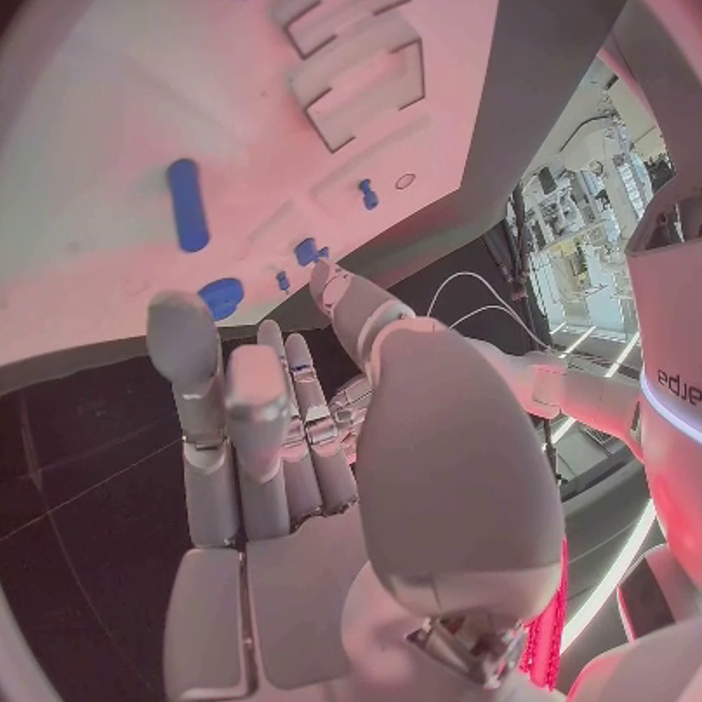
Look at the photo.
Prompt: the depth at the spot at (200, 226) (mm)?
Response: Approx. 92 mm.

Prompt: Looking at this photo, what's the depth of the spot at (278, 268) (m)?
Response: Approx. 0.276 m.

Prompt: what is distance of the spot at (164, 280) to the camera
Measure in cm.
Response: Approx. 17.1 cm.

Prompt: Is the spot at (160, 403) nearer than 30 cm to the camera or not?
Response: No.

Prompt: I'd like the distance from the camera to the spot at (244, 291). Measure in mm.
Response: Approx. 281 mm.

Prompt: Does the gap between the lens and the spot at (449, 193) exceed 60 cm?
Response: No.

